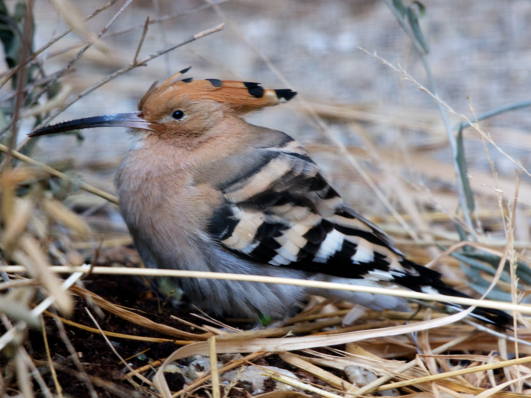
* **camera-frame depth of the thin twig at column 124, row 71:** 341 mm
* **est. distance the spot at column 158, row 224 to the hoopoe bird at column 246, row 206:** 40 mm
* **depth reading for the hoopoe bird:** 348 mm
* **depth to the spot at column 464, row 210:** 399 mm
